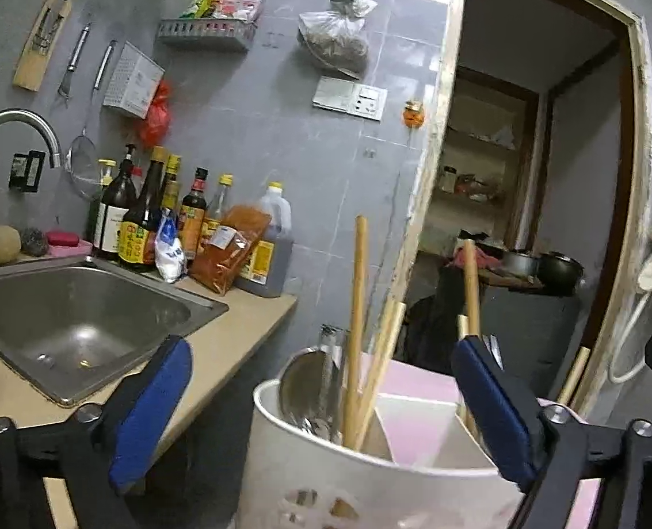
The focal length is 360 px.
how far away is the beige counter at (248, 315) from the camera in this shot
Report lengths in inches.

It's 25.0 inches away.

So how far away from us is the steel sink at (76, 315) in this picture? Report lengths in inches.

About 23.1 inches.

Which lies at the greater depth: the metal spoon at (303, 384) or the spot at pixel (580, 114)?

The spot at pixel (580, 114) sits farther back.

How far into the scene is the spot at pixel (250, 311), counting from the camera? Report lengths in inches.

Looks like 26.0 inches.

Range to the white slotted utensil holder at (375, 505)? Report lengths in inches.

Around 5.1 inches.

